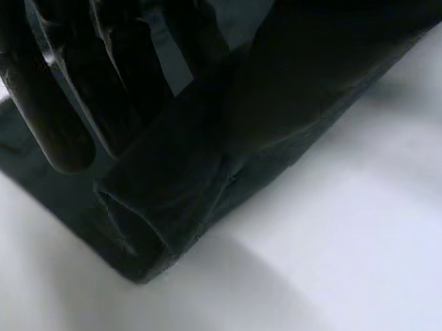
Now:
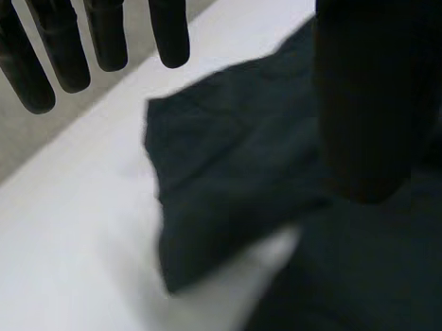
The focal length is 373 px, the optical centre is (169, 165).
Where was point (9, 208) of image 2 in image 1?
out of view
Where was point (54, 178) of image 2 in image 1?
out of view
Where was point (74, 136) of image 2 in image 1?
out of view
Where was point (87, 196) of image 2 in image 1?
out of view
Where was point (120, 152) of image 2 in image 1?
out of view
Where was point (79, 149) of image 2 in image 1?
out of view
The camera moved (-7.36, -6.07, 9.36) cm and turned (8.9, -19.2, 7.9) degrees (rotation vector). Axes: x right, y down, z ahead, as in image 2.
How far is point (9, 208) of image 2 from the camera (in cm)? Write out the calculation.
Match in image 1: out of view, so can't triangulate
Depth by eye ≈ 56.7 cm
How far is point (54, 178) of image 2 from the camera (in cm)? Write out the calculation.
Match in image 1: out of view, so can't triangulate
Depth by eye ≈ 56.2 cm
